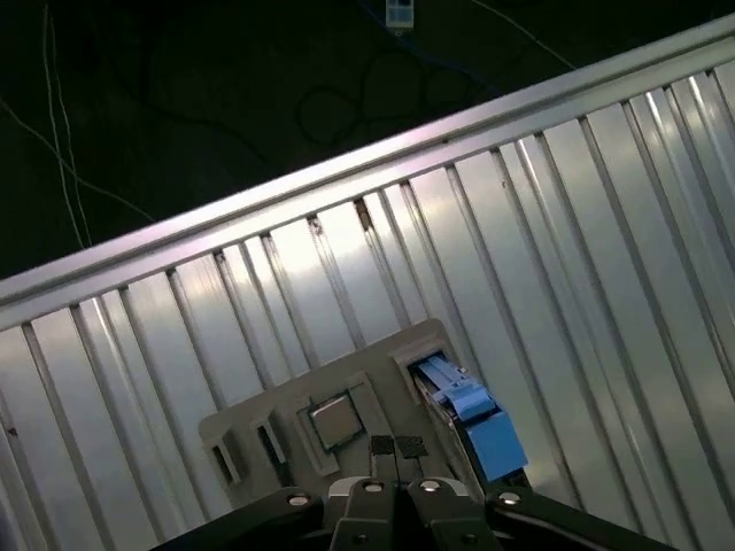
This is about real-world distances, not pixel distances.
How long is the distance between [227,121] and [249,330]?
3.256ft

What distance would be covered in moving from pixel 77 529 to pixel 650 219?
1.728 ft

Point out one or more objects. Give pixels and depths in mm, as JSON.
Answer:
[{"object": "disk", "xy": [470, 413], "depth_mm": 200}]

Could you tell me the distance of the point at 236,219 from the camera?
0.37 m

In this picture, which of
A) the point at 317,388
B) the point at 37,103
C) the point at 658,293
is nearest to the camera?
the point at 317,388

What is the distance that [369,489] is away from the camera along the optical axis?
11.0 centimetres

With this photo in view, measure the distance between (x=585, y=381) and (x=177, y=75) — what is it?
1235 mm

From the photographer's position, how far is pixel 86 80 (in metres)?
1.18

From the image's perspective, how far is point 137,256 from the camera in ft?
1.18

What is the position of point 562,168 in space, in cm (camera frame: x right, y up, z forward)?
(16.4, 9.4, 37.7)

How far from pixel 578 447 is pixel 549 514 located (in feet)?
1.02

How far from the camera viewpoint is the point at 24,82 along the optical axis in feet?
3.87

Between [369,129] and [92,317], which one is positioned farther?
[369,129]

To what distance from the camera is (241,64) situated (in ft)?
3.95

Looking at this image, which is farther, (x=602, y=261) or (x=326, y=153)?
(x=326, y=153)

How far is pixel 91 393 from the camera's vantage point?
1.168ft

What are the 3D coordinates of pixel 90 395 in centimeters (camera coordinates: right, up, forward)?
(-21.7, -9.1, 35.6)

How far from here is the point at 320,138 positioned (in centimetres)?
121.4
